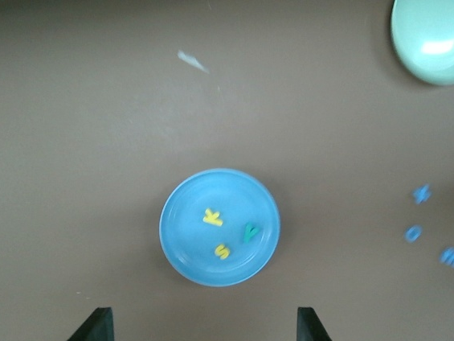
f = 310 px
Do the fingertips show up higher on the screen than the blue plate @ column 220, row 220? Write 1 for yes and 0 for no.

0

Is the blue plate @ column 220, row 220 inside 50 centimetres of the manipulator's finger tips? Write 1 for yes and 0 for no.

1

